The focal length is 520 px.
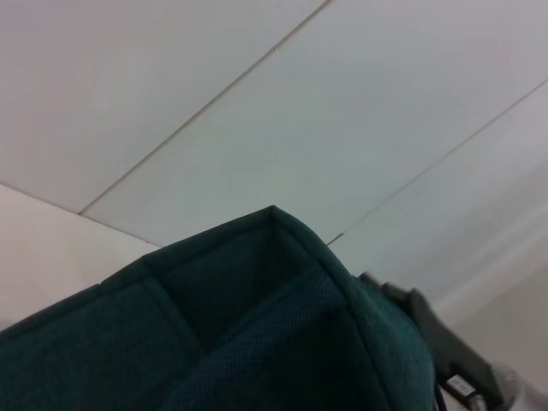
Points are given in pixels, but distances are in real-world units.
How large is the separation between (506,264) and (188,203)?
107.3cm

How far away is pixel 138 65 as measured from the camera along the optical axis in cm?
38.0

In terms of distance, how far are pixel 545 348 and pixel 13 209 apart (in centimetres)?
163.0

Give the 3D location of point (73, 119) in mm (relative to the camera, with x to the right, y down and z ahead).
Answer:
(-145, -66, 391)

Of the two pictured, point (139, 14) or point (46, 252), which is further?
point (46, 252)

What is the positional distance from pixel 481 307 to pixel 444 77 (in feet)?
4.174

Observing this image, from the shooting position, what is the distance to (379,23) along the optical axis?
0.457 meters

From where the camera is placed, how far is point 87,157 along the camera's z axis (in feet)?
1.397

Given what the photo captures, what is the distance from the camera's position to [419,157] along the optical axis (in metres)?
0.677

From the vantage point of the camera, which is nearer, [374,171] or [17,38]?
[17,38]

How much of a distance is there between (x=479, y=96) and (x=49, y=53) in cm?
48.7

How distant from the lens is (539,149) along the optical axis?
2.774 feet

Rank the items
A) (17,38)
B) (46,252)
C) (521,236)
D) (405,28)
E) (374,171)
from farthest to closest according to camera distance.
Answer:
(521,236), (374,171), (405,28), (46,252), (17,38)

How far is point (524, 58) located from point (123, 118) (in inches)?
18.32

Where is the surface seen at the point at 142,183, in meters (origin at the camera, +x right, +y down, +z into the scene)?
(-0.116, -0.022, 0.480)

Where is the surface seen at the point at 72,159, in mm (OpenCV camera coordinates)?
(-157, -39, 421)

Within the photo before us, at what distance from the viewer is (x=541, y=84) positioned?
26.62 inches

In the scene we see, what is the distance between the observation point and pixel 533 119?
29.37 inches

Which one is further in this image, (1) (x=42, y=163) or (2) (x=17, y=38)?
(1) (x=42, y=163)

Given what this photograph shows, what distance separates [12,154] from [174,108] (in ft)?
0.413

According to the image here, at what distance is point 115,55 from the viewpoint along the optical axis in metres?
0.366

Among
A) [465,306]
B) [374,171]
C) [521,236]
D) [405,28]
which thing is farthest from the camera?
[465,306]

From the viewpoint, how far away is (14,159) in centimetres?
39.7
